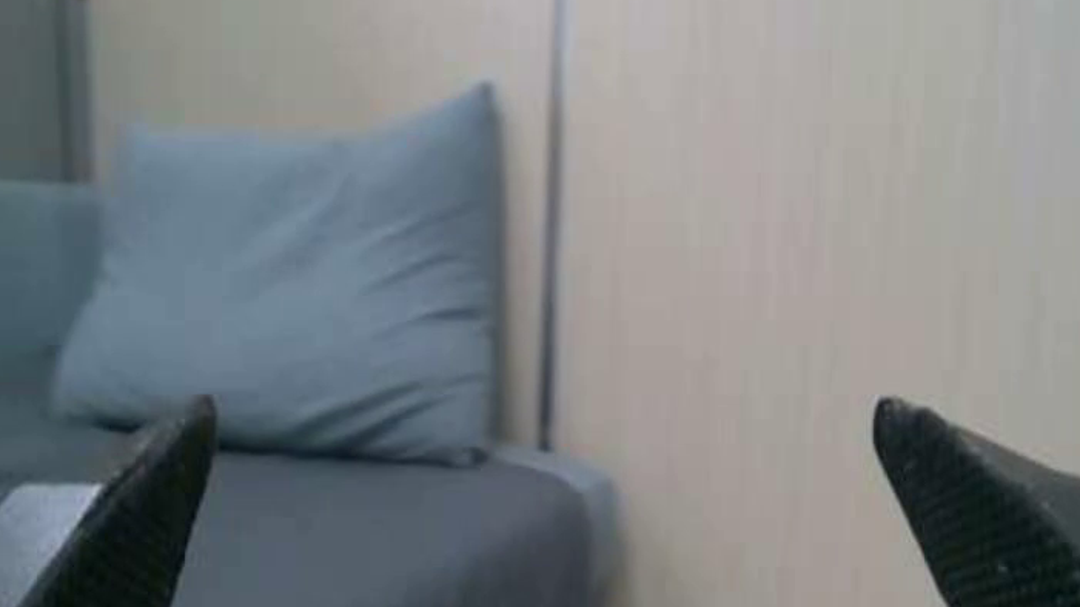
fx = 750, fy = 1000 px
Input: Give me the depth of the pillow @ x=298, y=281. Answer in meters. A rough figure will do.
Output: 1.04 m
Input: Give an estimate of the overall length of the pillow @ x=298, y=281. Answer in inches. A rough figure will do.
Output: 23 in
